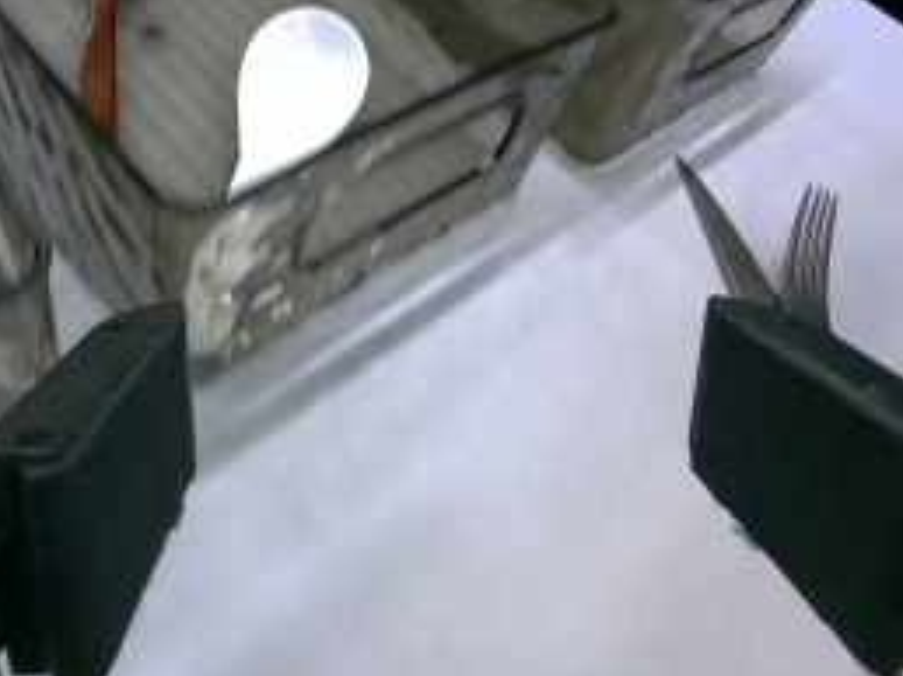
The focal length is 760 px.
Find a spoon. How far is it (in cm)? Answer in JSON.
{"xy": [306, 61], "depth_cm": 26.3}
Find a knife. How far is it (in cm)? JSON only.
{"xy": [743, 274], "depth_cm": 28.0}
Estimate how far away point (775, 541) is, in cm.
8.7
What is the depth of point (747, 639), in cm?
20.2
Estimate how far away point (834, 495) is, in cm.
7.7
